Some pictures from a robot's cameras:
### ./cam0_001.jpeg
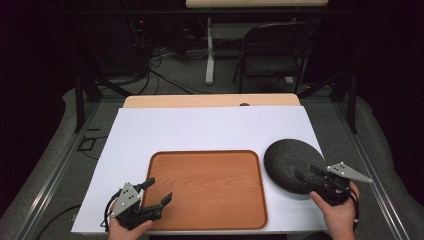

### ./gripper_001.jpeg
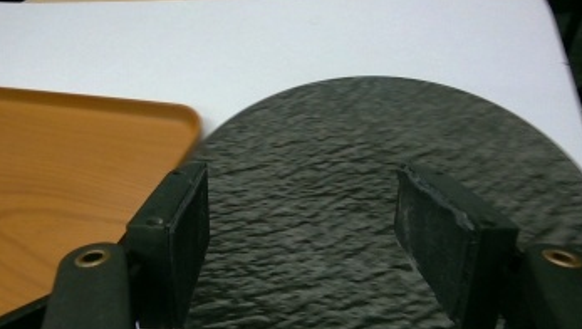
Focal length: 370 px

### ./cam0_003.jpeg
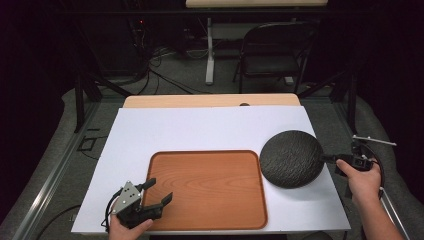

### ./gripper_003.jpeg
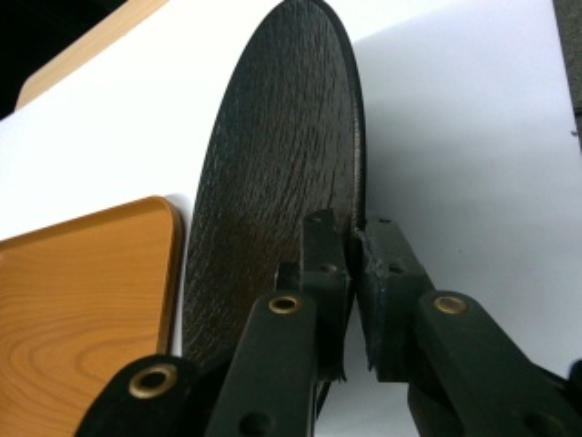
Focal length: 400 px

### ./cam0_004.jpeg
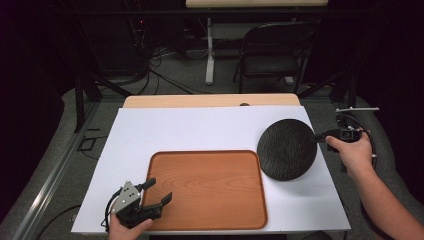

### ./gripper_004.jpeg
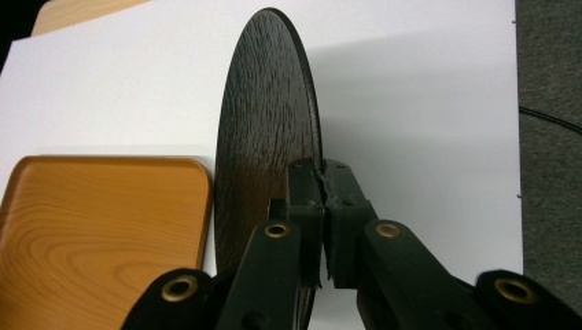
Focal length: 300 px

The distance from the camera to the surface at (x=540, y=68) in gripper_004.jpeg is 756 millimetres.
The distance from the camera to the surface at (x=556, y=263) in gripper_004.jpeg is 655 millimetres.
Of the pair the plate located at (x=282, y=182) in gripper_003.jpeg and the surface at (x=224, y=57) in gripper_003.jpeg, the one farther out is the surface at (x=224, y=57) in gripper_003.jpeg.
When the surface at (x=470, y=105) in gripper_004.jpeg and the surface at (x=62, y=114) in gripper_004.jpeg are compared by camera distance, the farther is the surface at (x=62, y=114) in gripper_004.jpeg.
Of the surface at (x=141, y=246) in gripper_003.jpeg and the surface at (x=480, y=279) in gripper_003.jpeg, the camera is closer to the surface at (x=480, y=279) in gripper_003.jpeg.
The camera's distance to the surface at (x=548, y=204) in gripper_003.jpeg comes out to 154 millimetres.
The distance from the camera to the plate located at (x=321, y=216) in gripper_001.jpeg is 198 millimetres.
